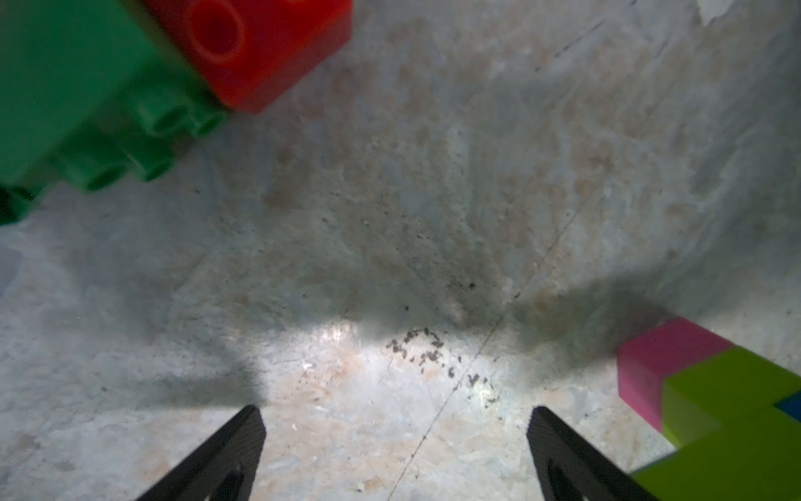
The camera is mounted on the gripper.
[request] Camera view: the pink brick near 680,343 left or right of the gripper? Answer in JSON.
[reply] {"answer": "right"}
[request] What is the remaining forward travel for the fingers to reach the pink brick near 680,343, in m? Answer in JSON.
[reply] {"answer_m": 0.02}
